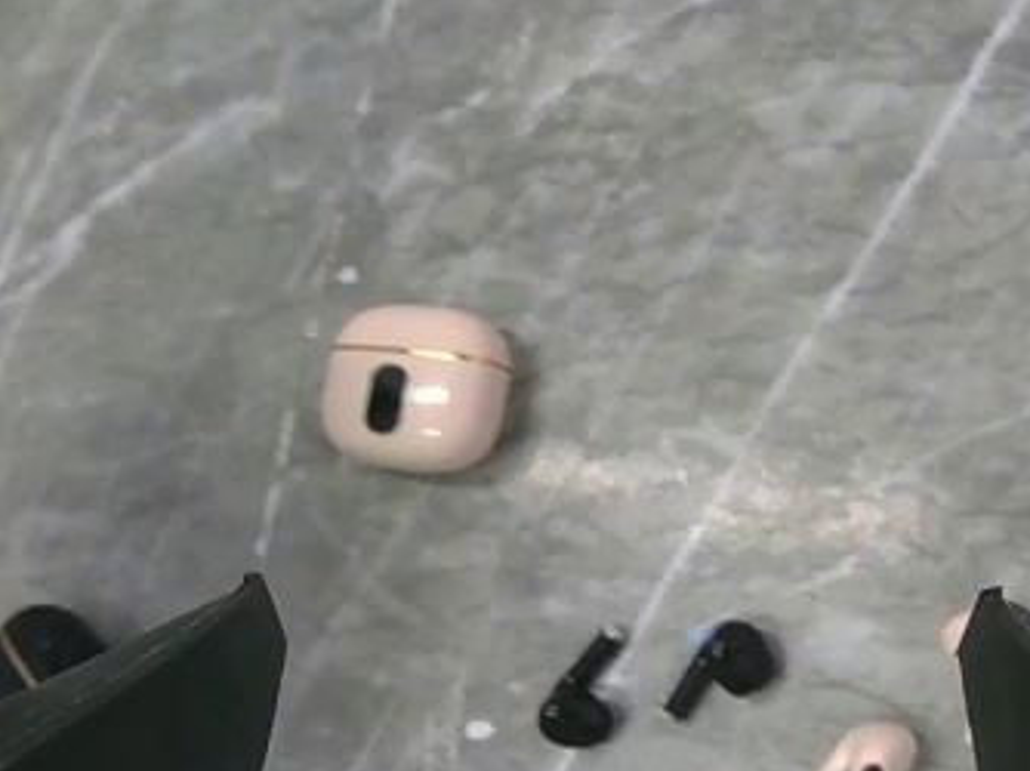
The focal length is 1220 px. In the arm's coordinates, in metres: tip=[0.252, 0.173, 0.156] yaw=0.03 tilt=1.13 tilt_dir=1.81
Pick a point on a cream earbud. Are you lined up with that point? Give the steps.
Cream earbud: at (874, 757)
Going straight down, the gripper lands at: (903, 678)
Offset right in the picture ~ -0.005 m
Offset up in the picture ~ -0.017 m
Picture right, in the arm's axes = (cos(yaw), sin(yaw)) = (cos(0.03), sin(0.03)) = (1.000, 0.030)
Picture up, in the arm's axes = (-sin(yaw), cos(yaw)) = (-0.030, 1.000)
Move = offset right * picture right + offset up * picture up = -0.005 * (1.000, 0.030) + (-0.017) * (-0.030, 1.000) = (-0.004, -0.017) m
New position = tip + move = (0.252, 0.173) + (-0.004, -0.017) = (0.248, 0.156) m
Distance to move = sqrt((-0.004)**2 + (-0.017)**2) = 0.017 m
Lined up (within 0.02 m)? 0.017 < 0.02, so yes
